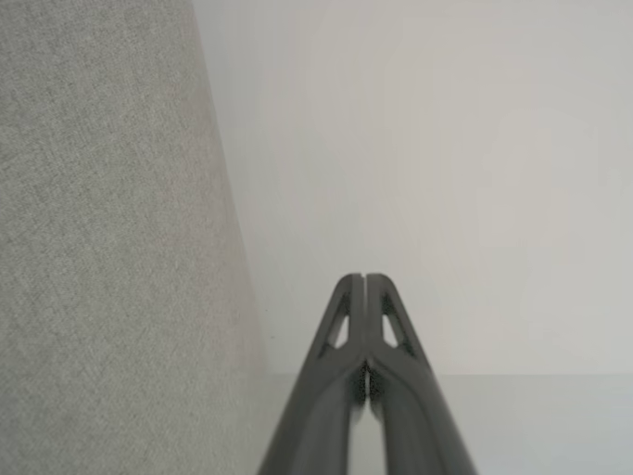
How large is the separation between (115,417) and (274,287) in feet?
1.66

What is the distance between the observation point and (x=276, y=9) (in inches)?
20.02

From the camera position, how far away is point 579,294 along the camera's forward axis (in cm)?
63.2

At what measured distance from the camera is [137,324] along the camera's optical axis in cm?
26.0

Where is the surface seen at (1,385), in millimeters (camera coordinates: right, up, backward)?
(-113, -53, -177)

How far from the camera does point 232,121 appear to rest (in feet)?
1.95

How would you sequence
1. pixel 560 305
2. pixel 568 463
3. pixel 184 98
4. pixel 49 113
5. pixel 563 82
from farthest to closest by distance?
pixel 568 463, pixel 560 305, pixel 563 82, pixel 184 98, pixel 49 113

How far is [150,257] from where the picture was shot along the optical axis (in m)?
0.27

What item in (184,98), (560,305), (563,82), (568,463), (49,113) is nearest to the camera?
(49,113)

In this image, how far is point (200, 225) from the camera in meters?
0.35

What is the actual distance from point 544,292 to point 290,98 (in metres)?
0.46

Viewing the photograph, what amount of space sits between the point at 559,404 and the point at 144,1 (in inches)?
35.66

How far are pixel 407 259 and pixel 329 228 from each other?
0.12 m

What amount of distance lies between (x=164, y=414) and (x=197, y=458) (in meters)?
0.07

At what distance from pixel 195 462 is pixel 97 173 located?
223mm

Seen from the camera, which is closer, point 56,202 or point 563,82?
point 56,202

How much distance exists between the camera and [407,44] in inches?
19.64

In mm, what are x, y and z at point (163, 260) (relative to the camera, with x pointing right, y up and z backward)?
(-91, -13, -287)

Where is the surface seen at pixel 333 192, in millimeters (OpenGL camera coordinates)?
(25, 63, -630)

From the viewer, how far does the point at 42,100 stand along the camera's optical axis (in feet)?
0.62

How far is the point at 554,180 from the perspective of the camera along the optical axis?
0.54m

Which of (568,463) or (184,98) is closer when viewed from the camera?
(184,98)

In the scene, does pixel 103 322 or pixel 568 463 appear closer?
pixel 103 322
